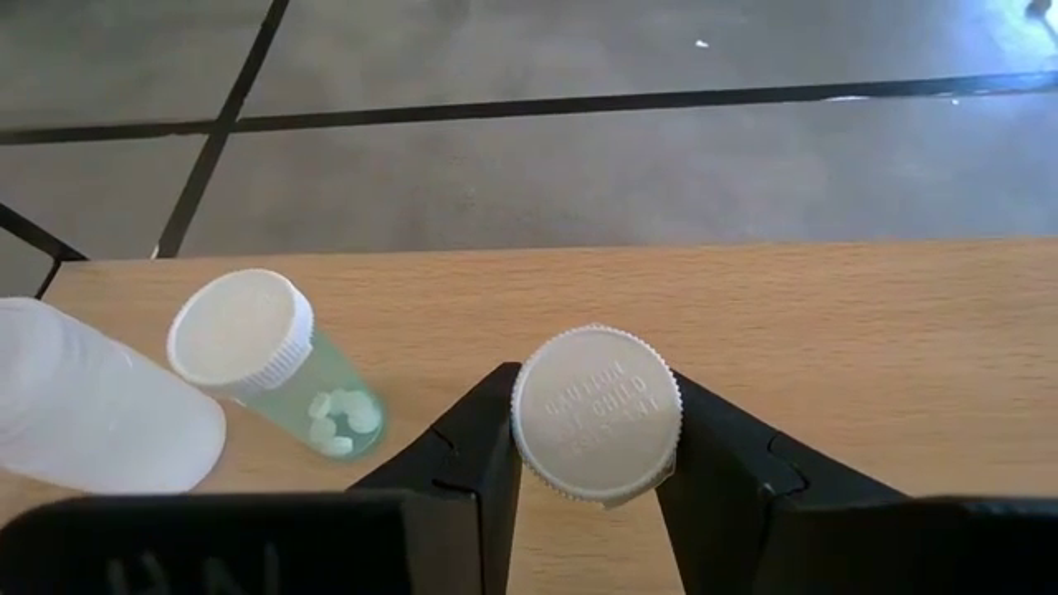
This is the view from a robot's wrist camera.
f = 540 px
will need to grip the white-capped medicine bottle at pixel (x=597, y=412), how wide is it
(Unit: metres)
0.026 metres

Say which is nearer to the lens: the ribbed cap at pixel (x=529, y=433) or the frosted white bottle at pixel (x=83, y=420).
the ribbed cap

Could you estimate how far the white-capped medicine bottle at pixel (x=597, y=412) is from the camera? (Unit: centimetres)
8.4 centimetres

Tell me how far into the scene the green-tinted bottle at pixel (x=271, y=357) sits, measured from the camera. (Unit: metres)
0.101 metres

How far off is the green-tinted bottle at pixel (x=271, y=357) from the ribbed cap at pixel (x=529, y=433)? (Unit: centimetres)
5.3 centimetres

